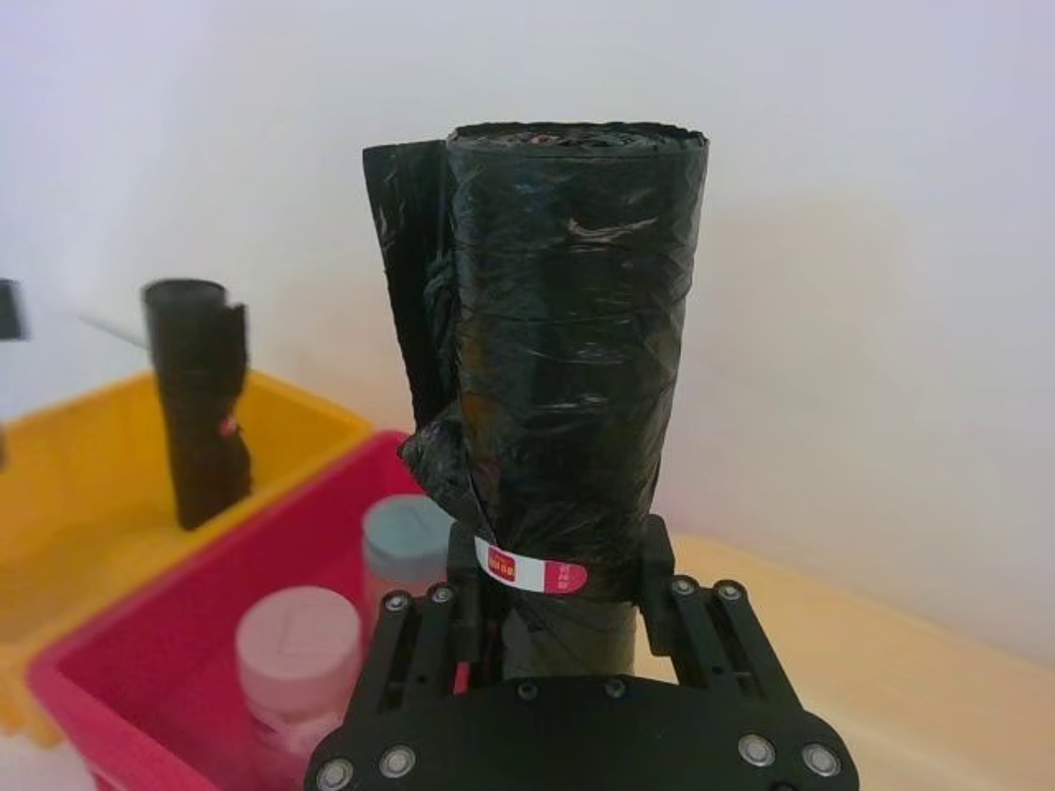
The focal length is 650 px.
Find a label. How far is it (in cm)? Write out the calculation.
Location: (521, 572)
Opposite edges: (478, 557), (581, 586)
Span in pixels = √((581 − 478)² + (586 − 557)²) = 107 px
Physical span ≈ 2.4 cm
Depth = focal length × physical span ÷ span in pixels = 650 × 2.4 ÷ 107 = 14.6 cm
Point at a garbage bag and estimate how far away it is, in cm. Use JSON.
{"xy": [539, 239], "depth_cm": 10.6}
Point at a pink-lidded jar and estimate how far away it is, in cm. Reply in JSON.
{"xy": [299, 638], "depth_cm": 29.3}
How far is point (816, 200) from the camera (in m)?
0.338
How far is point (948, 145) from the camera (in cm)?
30.0
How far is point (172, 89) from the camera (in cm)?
54.1
